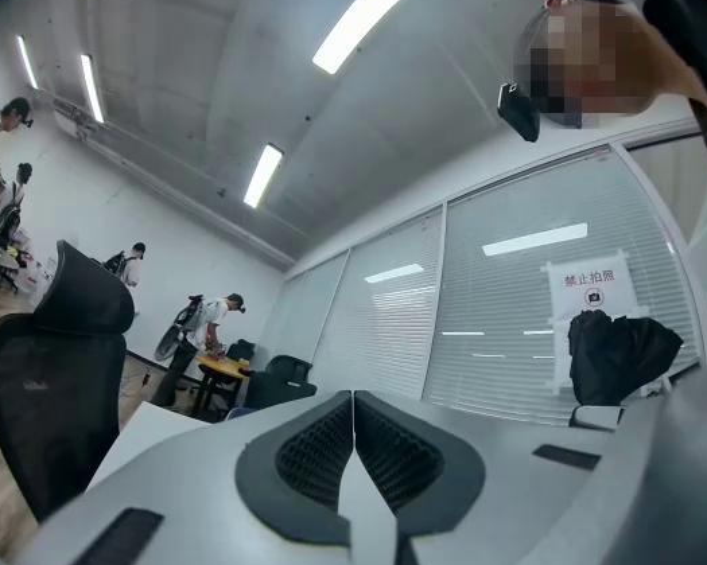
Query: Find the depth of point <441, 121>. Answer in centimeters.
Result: Somewhere near 164.6 cm.
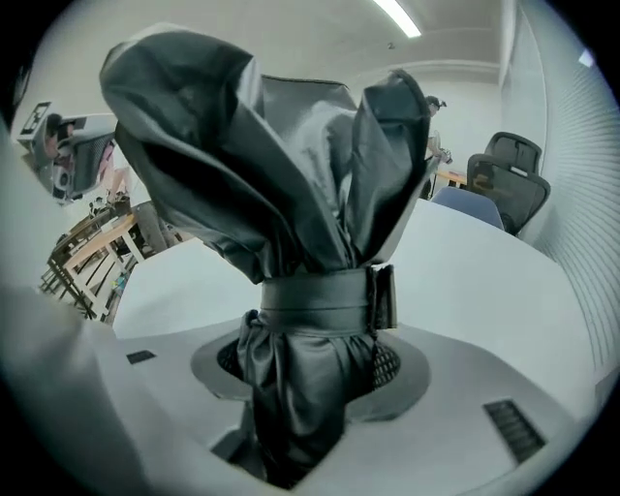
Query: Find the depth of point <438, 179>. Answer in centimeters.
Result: Somewhere near 239.5 cm.
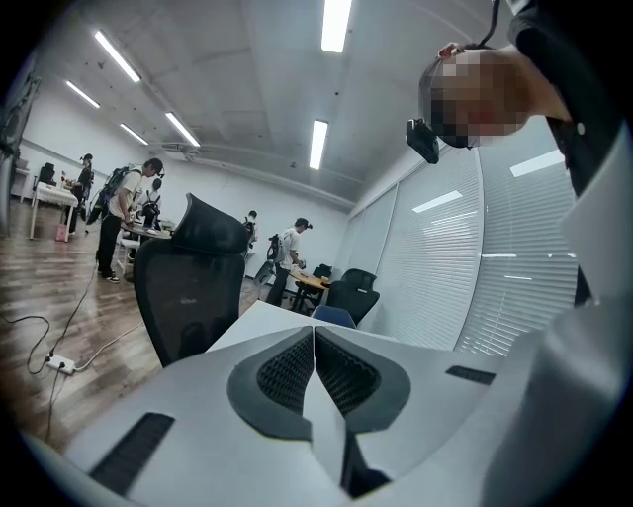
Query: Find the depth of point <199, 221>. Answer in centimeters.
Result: Somewhere near 37.0 cm.
